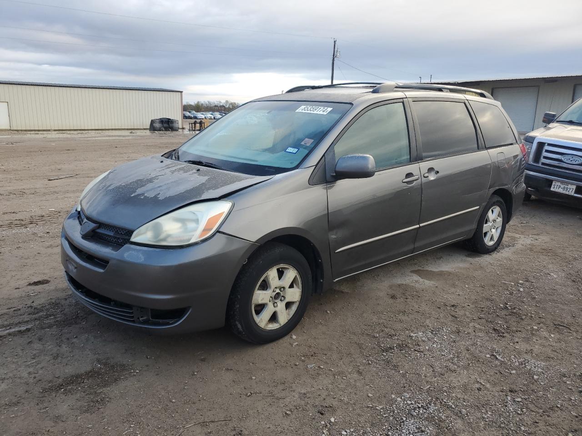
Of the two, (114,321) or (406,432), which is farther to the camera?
(114,321)

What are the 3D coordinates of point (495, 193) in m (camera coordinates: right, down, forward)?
(2.34, -0.28, 5.45)

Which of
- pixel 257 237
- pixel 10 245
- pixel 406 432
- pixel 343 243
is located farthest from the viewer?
pixel 10 245

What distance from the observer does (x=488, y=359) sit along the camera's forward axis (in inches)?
131

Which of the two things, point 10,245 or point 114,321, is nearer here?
point 114,321

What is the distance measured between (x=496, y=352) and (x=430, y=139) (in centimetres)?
203

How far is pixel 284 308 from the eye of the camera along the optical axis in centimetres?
342

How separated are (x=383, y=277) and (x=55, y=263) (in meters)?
3.33

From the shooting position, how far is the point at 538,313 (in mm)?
4117

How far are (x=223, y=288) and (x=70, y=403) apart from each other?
107 centimetres

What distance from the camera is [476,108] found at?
17.2ft

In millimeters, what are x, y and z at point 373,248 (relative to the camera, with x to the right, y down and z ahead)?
(694, 253, 3992)

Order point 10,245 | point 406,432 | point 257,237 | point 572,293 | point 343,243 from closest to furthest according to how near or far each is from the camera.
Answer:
1. point 406,432
2. point 257,237
3. point 343,243
4. point 572,293
5. point 10,245

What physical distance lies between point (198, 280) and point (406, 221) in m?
2.09

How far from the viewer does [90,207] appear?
3432 millimetres

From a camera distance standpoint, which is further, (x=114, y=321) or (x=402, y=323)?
(x=402, y=323)

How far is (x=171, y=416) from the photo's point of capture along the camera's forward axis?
2656 mm

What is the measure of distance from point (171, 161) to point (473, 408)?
2900mm

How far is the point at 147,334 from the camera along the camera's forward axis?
3.31m

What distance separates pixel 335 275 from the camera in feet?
12.3

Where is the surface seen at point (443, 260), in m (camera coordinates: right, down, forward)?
(1.73, 0.49, 5.40)

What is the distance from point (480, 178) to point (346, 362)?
9.00ft

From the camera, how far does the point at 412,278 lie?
4.84m
